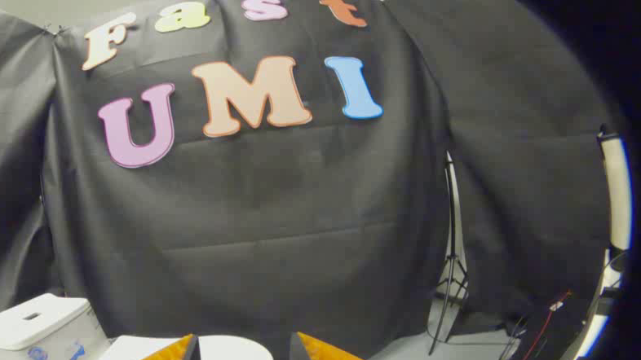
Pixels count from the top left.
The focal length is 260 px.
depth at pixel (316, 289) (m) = 0.812
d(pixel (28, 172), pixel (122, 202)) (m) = 0.400
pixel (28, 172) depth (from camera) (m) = 0.447
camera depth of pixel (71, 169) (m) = 0.620
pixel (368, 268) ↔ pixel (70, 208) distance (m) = 1.089
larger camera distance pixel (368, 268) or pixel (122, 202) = pixel (368, 268)
